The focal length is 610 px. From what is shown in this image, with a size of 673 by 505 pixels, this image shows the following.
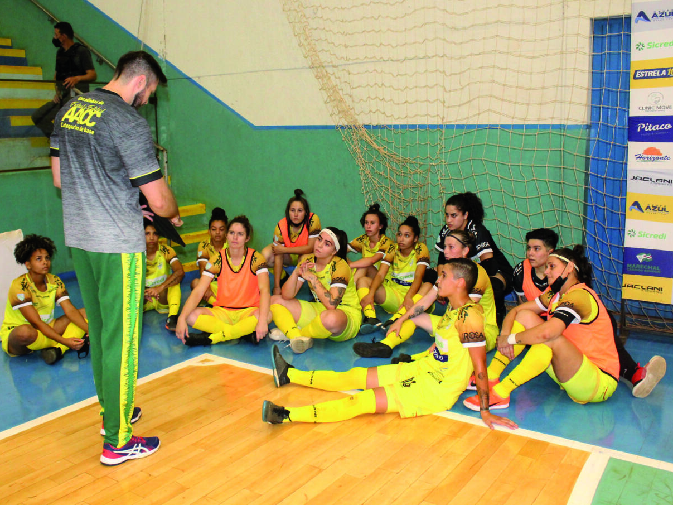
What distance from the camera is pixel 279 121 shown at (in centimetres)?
683

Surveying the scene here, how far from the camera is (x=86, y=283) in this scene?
2776 mm

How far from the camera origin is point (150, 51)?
7757 mm

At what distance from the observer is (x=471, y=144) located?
18.1 ft

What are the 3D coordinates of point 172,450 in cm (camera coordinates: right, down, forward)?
(-82, 99, 306)

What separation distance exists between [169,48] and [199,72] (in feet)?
1.94

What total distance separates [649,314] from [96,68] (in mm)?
7033

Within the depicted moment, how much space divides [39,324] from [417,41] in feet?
13.3

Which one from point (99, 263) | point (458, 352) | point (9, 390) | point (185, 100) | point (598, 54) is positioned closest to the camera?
point (99, 263)

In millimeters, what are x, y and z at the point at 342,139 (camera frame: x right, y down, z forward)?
(63, -1169, 6342)

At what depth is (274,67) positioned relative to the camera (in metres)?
6.76

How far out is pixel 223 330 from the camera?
4.69m

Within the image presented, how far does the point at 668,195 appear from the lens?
4290 mm

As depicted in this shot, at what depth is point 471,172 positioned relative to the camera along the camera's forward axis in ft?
18.3

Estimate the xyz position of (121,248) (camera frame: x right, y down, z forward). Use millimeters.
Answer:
(-955, -17, 2693)

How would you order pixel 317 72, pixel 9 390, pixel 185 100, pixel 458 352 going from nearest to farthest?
pixel 458 352, pixel 9 390, pixel 317 72, pixel 185 100

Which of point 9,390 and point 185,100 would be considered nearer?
point 9,390

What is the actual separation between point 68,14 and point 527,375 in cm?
763

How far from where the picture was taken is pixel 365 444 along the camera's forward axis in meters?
3.09

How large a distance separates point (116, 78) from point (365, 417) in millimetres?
2154

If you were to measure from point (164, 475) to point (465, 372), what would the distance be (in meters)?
1.65

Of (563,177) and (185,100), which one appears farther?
(185,100)
